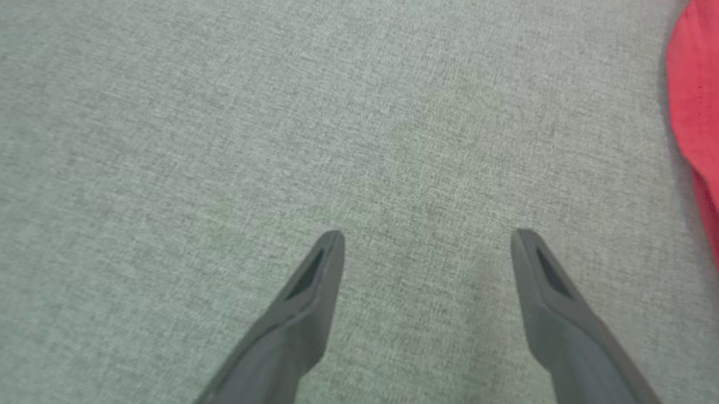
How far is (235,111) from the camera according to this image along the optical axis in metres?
0.15

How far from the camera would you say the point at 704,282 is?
120 mm

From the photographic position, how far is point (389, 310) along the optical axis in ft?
0.39

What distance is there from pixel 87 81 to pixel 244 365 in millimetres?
133

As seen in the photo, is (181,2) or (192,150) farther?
(181,2)

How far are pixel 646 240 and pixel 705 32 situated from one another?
0.393ft

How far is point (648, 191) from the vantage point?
0.449 feet

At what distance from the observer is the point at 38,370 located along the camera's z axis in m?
0.12

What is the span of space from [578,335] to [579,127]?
0.363 feet

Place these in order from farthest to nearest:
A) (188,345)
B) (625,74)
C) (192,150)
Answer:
(625,74) > (192,150) > (188,345)

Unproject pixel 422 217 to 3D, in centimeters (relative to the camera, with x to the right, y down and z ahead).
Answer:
(2.1, 0.5, 13.2)

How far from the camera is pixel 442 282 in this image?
0.403 feet

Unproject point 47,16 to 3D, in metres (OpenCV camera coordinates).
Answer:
(-0.119, -0.071, 0.177)

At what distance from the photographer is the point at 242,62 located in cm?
16.4

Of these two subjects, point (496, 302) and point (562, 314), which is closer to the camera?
point (562, 314)

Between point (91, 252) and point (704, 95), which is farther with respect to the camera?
point (704, 95)

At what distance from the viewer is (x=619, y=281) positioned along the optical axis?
12.1cm

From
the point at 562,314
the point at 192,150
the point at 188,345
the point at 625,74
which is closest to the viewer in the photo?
the point at 562,314

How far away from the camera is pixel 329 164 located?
5.58 inches

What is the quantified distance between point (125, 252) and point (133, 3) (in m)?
0.11

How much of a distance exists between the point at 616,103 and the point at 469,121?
66 mm

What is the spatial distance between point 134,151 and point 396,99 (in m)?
0.09

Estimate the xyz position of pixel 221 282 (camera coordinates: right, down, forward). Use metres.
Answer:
(-0.039, 0.023, 0.125)
